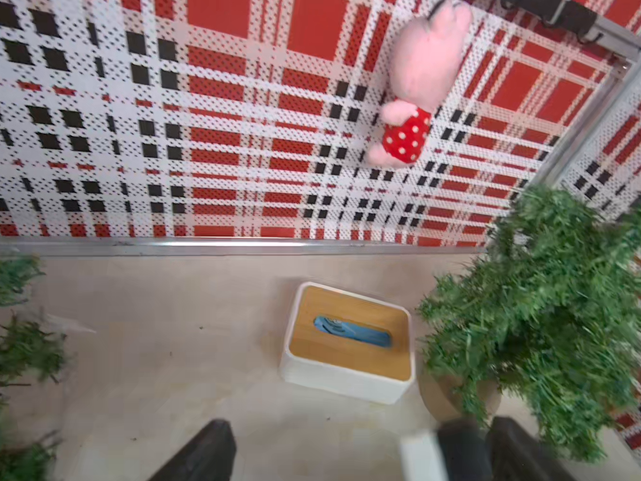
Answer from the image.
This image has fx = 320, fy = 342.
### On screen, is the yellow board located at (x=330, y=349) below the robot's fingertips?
no

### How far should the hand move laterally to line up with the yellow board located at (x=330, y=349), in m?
0.04 meters to the left

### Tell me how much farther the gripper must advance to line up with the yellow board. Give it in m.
0.26 meters

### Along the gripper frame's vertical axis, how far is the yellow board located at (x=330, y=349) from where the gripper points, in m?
0.21 meters down

